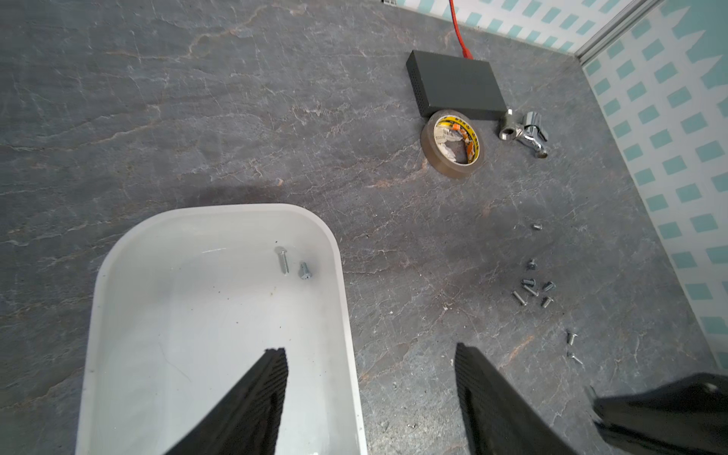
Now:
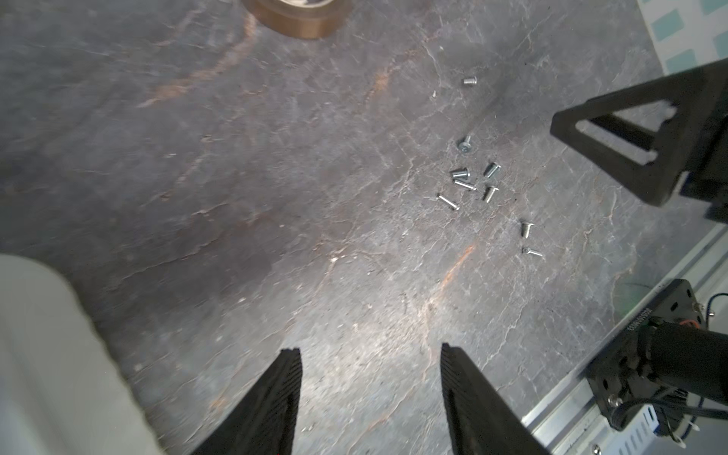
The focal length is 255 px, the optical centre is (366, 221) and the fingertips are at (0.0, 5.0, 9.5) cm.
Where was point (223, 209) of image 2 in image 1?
[393, 253]
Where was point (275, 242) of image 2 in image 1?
[415, 283]
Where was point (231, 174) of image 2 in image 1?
[401, 235]
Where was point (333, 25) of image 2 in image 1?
[465, 175]
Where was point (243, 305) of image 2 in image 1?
[391, 316]
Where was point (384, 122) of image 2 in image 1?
[484, 234]
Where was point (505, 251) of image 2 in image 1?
[555, 350]
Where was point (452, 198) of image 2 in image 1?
[521, 296]
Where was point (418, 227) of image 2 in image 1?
[498, 307]
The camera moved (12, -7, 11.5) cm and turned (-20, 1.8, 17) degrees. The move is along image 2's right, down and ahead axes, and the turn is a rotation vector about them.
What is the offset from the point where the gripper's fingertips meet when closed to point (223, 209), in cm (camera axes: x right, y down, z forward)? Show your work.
Same point in image 1: (393, 253)
Lens distortion: small
With the camera's turn undone = (393, 253) rotated by (20, -1.8, -17) degrees = (380, 156)
Disparity in x = 380 - 223 = 157 px
Pixels from centre = 380 - 366 = 14 px
Depth = (focal length × move right - pixels from centre × move ahead) / disparity = (255 × 12 - 14 × 11.5) / 157 = (3060 - 161) / 157 = 2899 / 157 = 18.5 cm
Right of the camera = (x - centre x) × depth / focal length = (223 - 366) × 18.5 / 255 = -10.4 cm
Down from the camera = (y - centre y) × depth / focal length = (209 - 221) × 18.5 / 255 = -0.9 cm
From the fingertips = (right, down, depth) - fingertips = (-10.4, -0.9, 18.5) - (0.0, 5.0, 9.5) = (-10.4, -5.9, 9.0) cm
Is that point where the fingertips would close? no
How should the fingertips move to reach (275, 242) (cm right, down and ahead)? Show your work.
Same point in image 1: (415, 283)
Lens distortion: small
With the camera's turn undone = (415, 283) rotated by (20, -1.8, -17) degrees = (409, 178)
Disparity in x = 409 - 275 = 134 px
Pixels from centre = 409 - 366 = 43 px
Depth = (focal length × move right - pixels from centre × move ahead) / disparity = (255 × 12 - 43 × 11.5) / 134 = (3060 - 494.5) / 134 = 2565.5 / 134 = 19.1 cm
Right of the camera = (x - centre x) × depth / focal length = (275 - 366) × 19.1 / 255 = -6.8 cm
Down from the camera = (y - centre y) × depth / focal length = (242 - 221) × 19.1 / 255 = 1.6 cm
From the fingertips = (right, down, depth) - fingertips = (-6.8, 1.6, 19.1) - (0.0, 5.0, 9.5) = (-6.8, -3.4, 9.6) cm
Is that point where the fingertips would close? no
